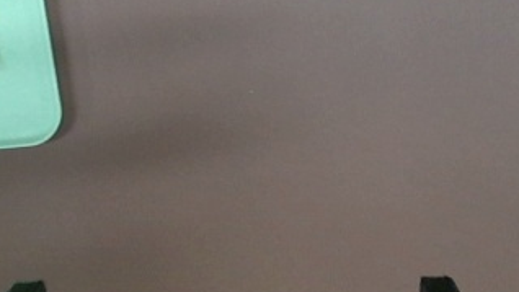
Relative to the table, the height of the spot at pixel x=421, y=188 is 0 millimeters.
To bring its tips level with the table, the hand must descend 441 millimeters.
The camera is 590 millimeters above the table.
